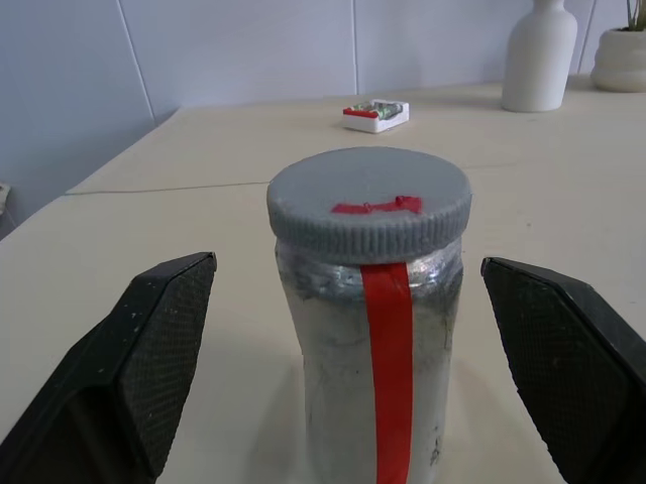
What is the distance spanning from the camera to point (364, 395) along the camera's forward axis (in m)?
0.091

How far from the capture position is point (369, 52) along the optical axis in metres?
0.739

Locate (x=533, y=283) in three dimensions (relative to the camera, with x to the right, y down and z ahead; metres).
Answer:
(0.042, 0.008, 0.078)

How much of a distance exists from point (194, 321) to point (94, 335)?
24mm

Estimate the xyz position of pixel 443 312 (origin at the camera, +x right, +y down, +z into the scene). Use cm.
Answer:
(2.7, 1.5, 8.7)

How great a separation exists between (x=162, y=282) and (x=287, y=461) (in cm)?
9.3

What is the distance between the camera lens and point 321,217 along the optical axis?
7.5 cm

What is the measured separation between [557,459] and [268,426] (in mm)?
102

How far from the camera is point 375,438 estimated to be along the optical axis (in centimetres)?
9.8

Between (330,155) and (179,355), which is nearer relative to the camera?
(179,355)

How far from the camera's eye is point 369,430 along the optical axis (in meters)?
0.097

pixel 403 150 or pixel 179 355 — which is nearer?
pixel 179 355

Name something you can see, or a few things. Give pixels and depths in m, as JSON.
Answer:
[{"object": "jar", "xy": [377, 375], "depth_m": 0.087}]

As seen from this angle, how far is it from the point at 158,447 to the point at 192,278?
0.105ft

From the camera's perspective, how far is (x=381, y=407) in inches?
3.63

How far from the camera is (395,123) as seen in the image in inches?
21.03

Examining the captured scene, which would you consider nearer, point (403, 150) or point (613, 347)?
point (613, 347)

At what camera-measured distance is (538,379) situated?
7.6cm
